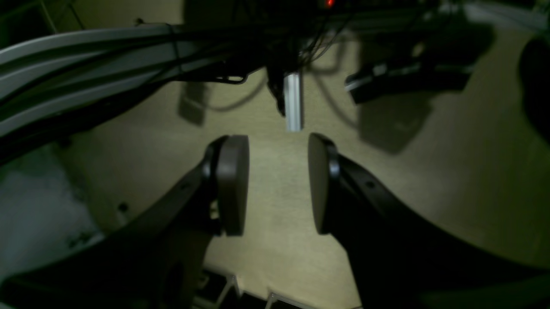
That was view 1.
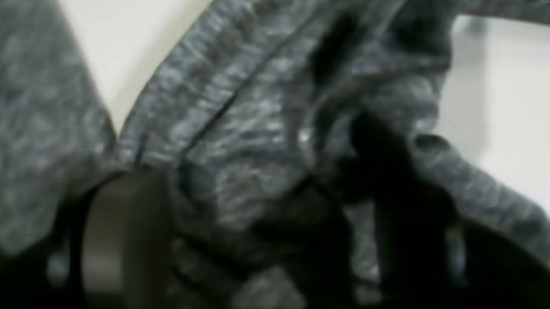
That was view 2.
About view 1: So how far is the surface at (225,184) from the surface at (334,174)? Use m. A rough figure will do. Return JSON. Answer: {"estimate_m": 0.04}
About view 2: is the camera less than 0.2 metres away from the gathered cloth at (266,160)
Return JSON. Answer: {"estimate": true}
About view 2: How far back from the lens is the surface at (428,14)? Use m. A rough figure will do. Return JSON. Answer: {"estimate_m": 0.11}
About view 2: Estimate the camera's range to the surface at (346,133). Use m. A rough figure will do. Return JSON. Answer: {"estimate_m": 0.11}
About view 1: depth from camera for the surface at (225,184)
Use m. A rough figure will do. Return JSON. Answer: {"estimate_m": 0.08}
